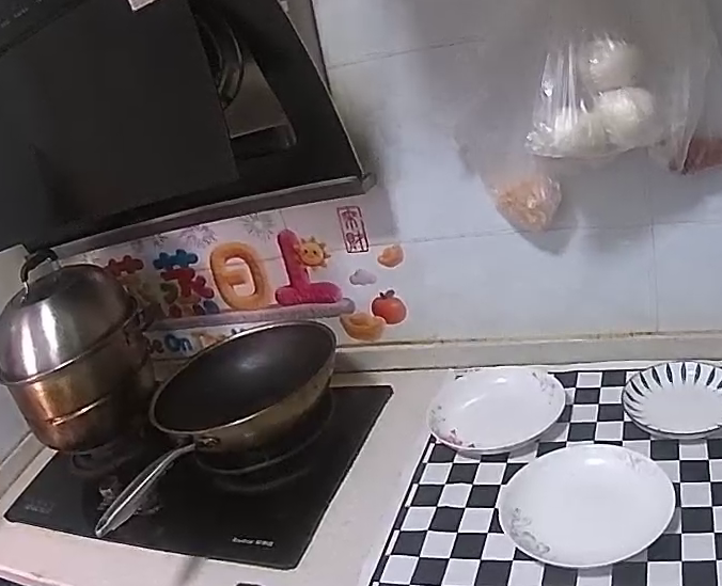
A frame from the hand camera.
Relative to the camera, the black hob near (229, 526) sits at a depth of 35.5 in.
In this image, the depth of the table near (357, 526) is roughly 32.6 in.
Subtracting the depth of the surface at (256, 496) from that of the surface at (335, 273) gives 8.1 in.
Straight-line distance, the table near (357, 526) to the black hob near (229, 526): 8.2 in.
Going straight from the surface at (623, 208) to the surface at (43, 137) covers 35.3 in.
